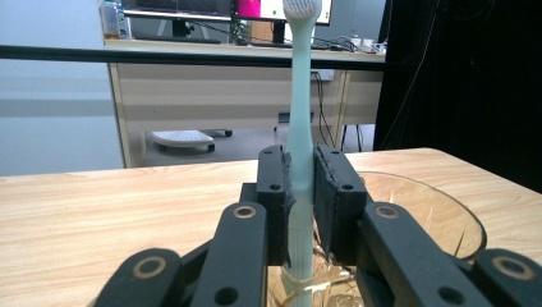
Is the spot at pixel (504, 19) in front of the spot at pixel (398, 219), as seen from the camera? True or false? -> False
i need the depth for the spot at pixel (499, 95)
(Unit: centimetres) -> 112.2
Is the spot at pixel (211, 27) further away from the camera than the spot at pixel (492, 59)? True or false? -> True
